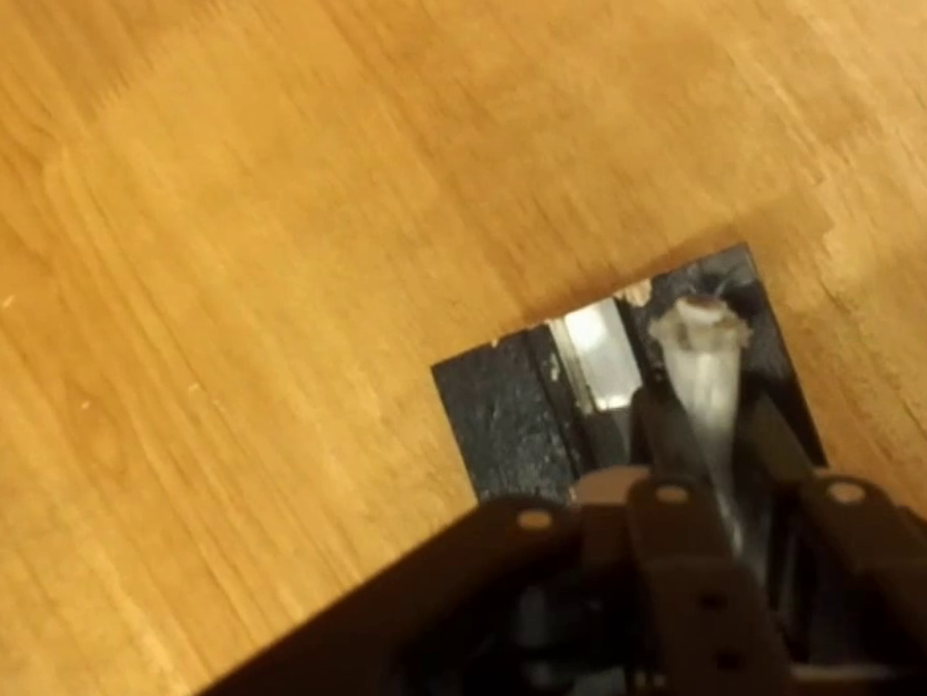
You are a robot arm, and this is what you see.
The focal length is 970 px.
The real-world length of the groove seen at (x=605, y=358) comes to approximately 21 millimetres.
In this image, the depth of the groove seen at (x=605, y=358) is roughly 192 millimetres.
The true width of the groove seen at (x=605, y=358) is 15 millimetres.
